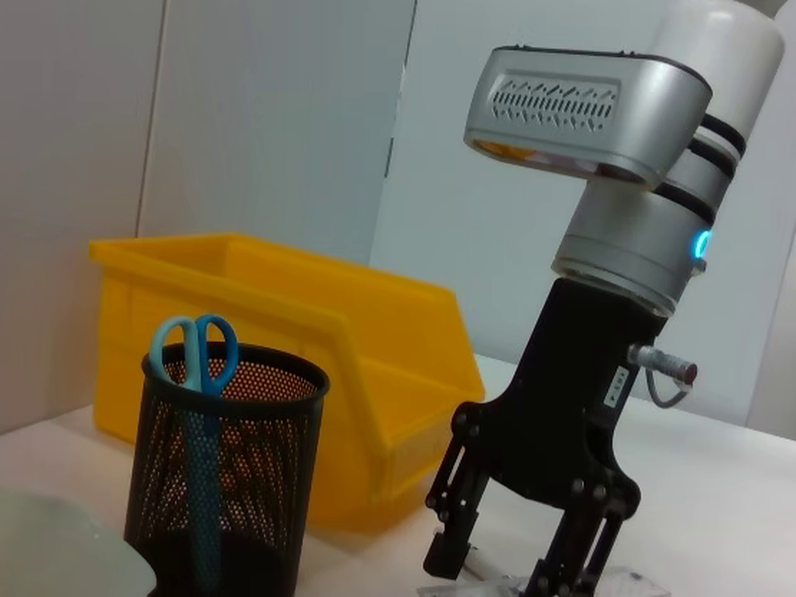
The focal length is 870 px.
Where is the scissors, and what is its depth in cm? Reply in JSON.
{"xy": [195, 358], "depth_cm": 39.0}
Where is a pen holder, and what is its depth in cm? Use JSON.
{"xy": [224, 475], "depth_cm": 35.7}
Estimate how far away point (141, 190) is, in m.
0.596
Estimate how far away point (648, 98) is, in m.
0.328
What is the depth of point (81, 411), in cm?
58.4
